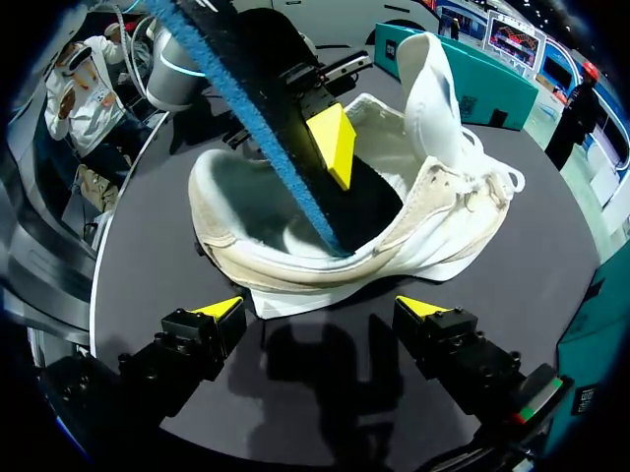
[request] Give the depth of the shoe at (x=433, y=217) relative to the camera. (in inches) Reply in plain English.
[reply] Approximately 3.8in.
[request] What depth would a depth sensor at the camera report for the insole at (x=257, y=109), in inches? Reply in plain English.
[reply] I'd say 2.3in.
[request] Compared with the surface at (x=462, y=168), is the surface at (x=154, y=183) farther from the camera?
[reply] Yes
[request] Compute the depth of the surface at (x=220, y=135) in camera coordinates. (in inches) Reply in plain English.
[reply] I'd say 11.7in.
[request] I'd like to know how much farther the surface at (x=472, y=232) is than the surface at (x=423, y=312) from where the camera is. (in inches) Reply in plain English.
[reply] Depth difference is 1.6in.
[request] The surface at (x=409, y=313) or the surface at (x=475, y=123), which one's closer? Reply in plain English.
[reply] The surface at (x=409, y=313) is nearer the lens.
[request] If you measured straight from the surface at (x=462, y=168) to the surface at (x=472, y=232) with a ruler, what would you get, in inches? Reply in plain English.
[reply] Roughly 2.4in in a straight line.
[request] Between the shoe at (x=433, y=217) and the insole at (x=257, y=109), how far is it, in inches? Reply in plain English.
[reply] Around 3.7in.
